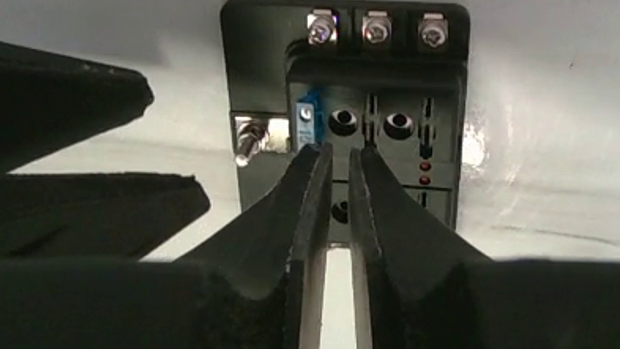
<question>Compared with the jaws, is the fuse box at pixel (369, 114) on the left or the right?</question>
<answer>Right.</answer>
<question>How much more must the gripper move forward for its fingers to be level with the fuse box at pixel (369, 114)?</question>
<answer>About 0.019 m.</answer>
